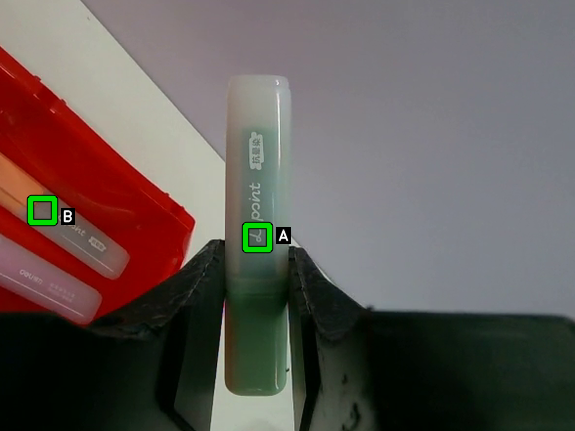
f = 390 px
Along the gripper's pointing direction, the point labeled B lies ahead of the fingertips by 6.0 centimetres.
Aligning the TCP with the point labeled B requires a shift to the left.
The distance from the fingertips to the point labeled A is 2.1 centimetres.
